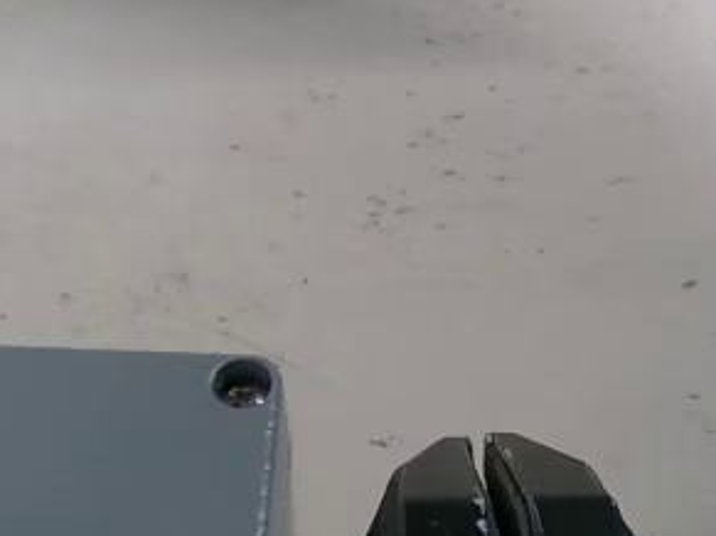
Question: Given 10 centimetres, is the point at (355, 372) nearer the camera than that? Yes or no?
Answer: no

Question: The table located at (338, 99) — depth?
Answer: 25.0 centimetres

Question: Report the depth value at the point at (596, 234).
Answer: 22.1 centimetres

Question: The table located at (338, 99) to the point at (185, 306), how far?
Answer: 7.5 centimetres

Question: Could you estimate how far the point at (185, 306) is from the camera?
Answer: 20.3 centimetres

